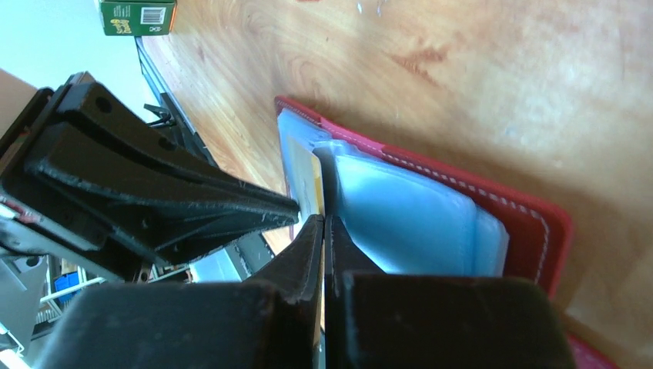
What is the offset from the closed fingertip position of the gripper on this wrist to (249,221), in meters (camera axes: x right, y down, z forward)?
(-0.036, 0.004, 0.041)

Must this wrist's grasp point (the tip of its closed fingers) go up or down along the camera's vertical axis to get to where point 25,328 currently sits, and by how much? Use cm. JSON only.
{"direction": "down", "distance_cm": 29.1}

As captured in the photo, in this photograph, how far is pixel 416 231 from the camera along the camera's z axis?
115mm

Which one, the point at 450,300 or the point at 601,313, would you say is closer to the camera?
the point at 450,300

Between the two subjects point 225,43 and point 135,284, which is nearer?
point 135,284

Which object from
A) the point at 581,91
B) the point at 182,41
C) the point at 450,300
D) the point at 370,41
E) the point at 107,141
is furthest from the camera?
the point at 182,41

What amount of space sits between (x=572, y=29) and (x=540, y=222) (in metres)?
0.048

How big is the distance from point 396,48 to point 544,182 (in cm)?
6.4

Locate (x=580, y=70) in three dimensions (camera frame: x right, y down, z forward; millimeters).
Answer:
(58, -26, 74)

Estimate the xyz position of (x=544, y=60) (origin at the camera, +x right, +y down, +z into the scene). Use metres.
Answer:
(0.054, -0.030, 0.079)

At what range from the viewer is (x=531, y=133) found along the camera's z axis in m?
0.086

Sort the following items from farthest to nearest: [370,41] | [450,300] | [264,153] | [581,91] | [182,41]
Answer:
[182,41] > [264,153] > [370,41] > [581,91] > [450,300]

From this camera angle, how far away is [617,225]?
3.00 inches

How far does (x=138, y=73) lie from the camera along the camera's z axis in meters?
0.657

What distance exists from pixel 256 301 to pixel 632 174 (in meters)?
0.085

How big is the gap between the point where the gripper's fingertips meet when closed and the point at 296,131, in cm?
4.9

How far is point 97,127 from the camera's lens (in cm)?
14.2

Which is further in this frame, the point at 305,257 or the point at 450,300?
the point at 305,257

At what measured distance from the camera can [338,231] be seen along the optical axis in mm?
115

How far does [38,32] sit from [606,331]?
2.451 ft

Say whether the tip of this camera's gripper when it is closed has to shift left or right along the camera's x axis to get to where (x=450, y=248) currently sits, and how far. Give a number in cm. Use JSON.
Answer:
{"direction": "right", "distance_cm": 4.7}

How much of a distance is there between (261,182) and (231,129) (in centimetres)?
6.5

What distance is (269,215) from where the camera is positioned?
0.613 ft

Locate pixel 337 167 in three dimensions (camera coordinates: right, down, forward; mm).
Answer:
(6, -6, 137)

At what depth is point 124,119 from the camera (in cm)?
15.3

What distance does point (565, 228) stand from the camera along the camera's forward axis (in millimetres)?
84

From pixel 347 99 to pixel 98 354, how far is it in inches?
5.19
